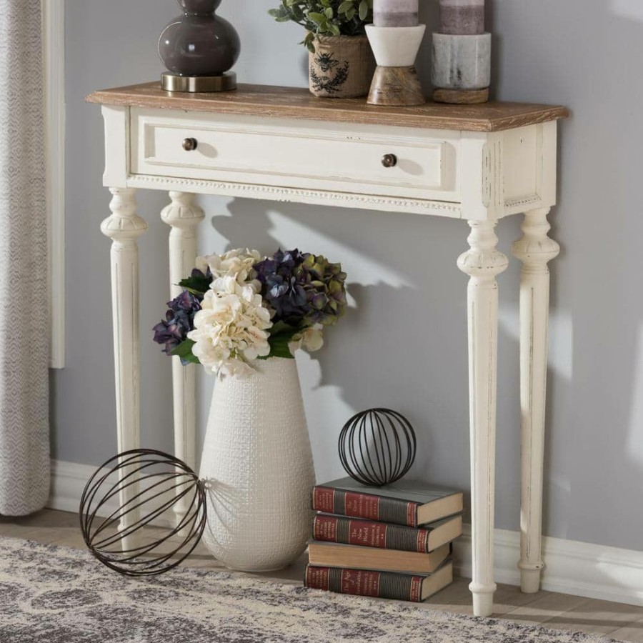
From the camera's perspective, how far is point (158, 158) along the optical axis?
421 cm

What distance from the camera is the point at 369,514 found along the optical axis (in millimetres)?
4221

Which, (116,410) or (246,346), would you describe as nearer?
(246,346)

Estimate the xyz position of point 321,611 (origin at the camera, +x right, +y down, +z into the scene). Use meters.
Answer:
(0.00, 0.55, 4.08)

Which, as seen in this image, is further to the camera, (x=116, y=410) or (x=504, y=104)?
(x=116, y=410)

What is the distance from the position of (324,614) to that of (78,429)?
1.28 meters

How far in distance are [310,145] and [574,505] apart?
925mm

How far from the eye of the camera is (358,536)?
4221 millimetres

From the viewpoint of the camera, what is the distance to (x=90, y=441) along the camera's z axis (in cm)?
514

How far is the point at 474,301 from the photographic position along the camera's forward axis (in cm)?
382

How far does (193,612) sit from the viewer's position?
13.3ft

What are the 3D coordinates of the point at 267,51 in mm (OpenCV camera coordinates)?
(-112, -562, 4507)

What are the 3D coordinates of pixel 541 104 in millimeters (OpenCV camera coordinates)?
(412, -406, 4055)

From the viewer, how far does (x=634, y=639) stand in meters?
3.91

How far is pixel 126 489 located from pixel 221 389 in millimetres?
400

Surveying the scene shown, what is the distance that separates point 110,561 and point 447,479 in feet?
2.42

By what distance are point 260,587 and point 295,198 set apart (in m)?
0.81

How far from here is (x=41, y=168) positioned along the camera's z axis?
4.84 metres

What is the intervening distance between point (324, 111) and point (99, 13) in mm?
1090

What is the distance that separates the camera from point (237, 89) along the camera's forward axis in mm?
4337
